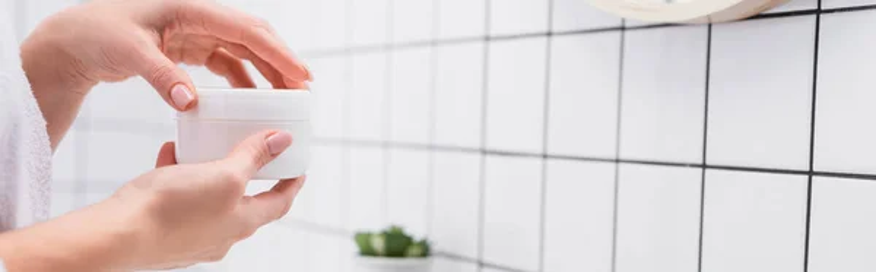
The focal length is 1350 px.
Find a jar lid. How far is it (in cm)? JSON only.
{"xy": [250, 104], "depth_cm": 85.6}
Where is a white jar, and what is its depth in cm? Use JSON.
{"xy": [243, 123], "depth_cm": 86.1}
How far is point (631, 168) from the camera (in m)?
0.99
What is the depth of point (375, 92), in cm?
128.3
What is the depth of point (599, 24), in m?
1.01
